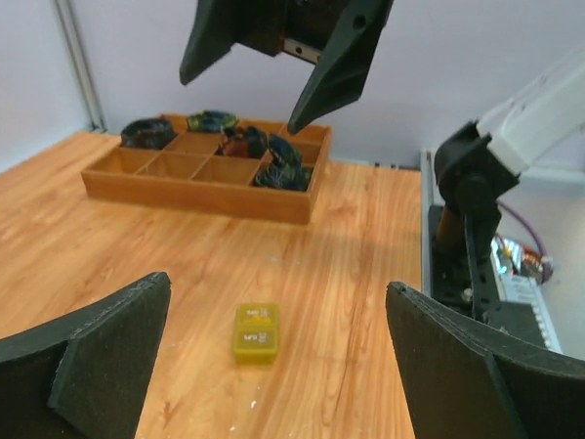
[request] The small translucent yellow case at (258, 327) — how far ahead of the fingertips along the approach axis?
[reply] ~8.5 centimetres
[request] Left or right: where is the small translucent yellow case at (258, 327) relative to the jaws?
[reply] left
